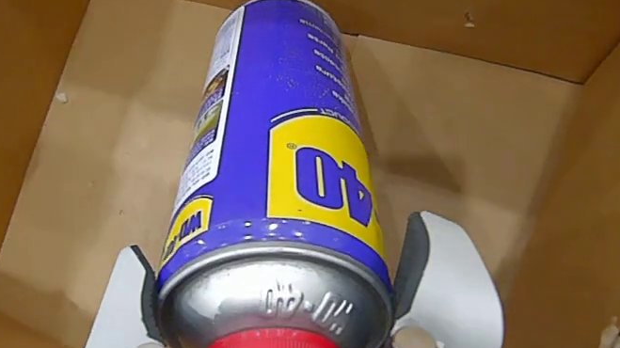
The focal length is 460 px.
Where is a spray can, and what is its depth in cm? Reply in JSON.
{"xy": [273, 275], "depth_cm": 9.8}
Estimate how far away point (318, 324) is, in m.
0.10
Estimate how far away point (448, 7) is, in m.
0.19
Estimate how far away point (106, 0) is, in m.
0.28
